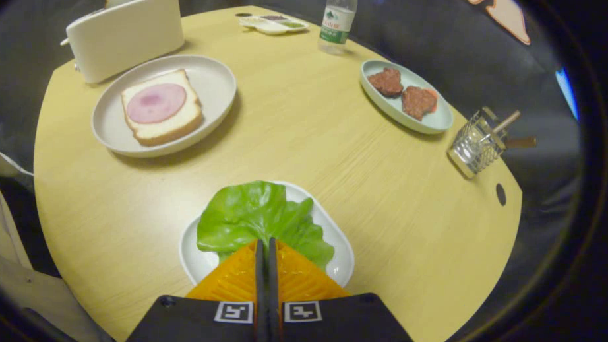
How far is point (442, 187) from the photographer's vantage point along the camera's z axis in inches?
11.01

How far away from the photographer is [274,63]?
1.218ft

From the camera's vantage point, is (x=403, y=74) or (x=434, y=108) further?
(x=403, y=74)

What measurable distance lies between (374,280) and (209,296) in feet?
0.610

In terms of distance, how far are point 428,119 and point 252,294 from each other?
1.398 feet

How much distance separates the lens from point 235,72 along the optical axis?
33.3cm

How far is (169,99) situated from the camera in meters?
0.219

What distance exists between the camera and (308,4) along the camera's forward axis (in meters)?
0.558

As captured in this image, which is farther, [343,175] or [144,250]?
[343,175]

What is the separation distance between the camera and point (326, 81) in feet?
1.197

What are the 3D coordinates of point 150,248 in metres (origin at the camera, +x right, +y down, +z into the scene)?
(-0.142, 0.089, 0.156)

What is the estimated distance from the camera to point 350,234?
8.78 inches

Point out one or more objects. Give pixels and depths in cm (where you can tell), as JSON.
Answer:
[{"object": "white toaster", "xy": [126, 37], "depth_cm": 20.0}, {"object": "water bottle", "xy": [337, 18]}, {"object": "small white tray", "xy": [340, 245], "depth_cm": 19.3}, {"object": "leafy greens", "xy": [254, 216], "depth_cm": 16.0}, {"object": "wire basket", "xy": [475, 146]}, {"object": "pale oval dish", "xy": [403, 113], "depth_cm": 30.2}]

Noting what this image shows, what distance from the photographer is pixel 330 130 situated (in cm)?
29.9

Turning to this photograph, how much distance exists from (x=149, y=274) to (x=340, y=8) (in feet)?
1.840

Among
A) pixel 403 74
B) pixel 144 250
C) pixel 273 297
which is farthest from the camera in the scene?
pixel 403 74

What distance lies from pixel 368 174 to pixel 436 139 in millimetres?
185

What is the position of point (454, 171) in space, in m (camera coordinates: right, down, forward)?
(0.257, 0.006, 0.300)
